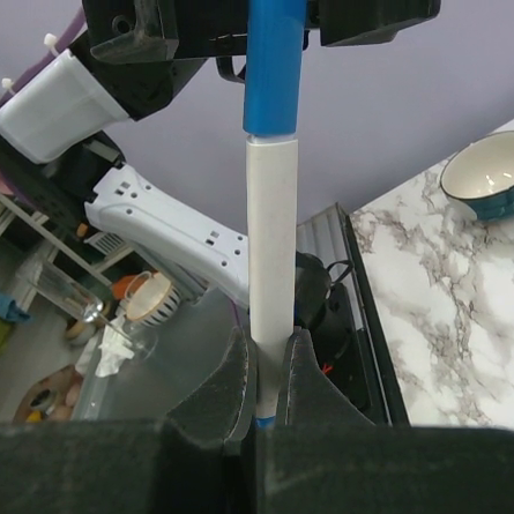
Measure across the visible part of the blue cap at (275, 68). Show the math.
Actual span ≈ 1.1 cm
Opposite edges: (245, 66), (299, 70)
Apparent span = √((299 - 245)² + (70 - 66)²) = 54 px
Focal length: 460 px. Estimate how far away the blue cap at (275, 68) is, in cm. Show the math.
Depth = focal length × actual span / apparent span = 460 × 1.1 / 54 = 9.4 cm
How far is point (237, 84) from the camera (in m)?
0.630
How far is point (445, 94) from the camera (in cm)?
65.2
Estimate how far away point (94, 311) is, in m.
0.761
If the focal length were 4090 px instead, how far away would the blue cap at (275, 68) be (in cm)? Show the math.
Depth = focal length × actual span / apparent span = 4090 × 1.1 / 54 = 83.3 cm
